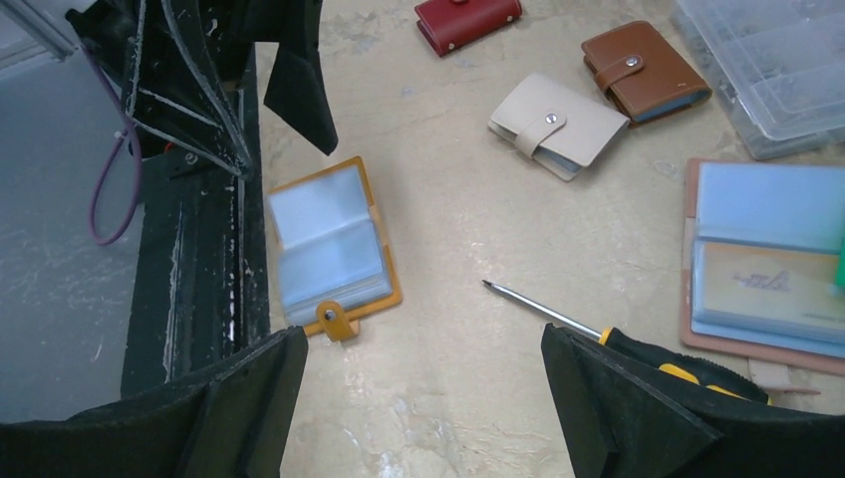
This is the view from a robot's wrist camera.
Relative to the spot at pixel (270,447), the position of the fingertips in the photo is higher.
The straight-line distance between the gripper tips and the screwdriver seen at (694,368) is 0.22 m.
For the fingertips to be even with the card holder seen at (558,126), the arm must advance 0.25 m.
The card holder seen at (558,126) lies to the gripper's right.
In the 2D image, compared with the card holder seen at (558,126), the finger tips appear lower.
